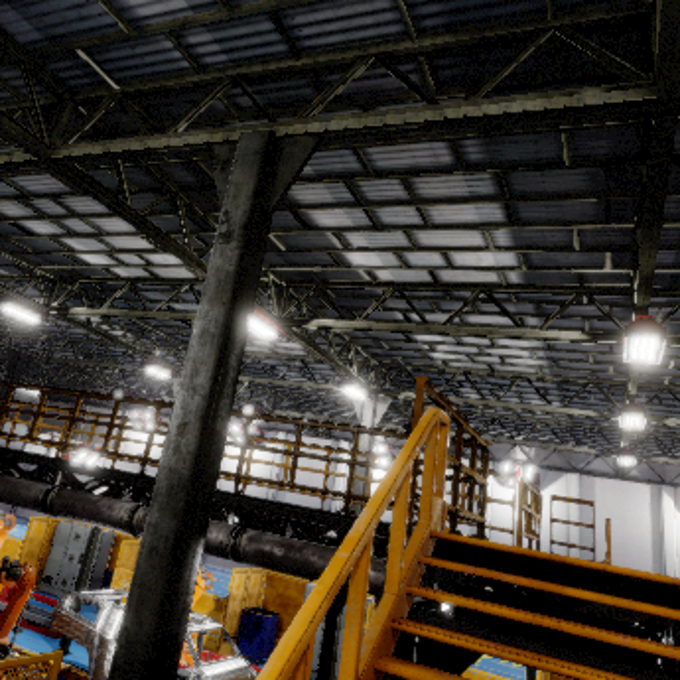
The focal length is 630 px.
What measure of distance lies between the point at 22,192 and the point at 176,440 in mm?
8978

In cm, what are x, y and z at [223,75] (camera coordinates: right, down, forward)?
(-149, -338, 750)

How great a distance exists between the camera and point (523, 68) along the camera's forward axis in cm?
698

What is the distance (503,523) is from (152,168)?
94.2 ft

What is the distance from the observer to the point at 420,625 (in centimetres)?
469

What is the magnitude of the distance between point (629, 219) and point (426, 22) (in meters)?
5.33

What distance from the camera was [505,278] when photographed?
13.1 m

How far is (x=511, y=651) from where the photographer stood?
14.5ft

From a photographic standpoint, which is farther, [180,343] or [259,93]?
[180,343]

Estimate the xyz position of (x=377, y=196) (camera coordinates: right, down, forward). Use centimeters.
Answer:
(61, -249, 1050)

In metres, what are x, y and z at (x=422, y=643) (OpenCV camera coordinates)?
(0.65, 2.44, 5.79)

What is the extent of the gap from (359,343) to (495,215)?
1014cm

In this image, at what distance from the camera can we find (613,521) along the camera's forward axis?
32.5 m

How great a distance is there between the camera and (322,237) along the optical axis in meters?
12.6

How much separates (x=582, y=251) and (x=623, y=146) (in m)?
3.25

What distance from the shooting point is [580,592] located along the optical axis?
4.87 m

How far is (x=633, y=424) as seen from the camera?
18.0m

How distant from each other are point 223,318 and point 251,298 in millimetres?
460

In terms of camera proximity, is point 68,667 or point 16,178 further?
point 68,667

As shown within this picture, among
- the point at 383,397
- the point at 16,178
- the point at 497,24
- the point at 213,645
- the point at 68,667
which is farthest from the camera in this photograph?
the point at 383,397

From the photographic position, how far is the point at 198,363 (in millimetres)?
6243

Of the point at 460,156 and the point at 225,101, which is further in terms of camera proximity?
the point at 460,156

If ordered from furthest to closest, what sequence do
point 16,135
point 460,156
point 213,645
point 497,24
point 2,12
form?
point 213,645 → point 460,156 → point 16,135 → point 2,12 → point 497,24
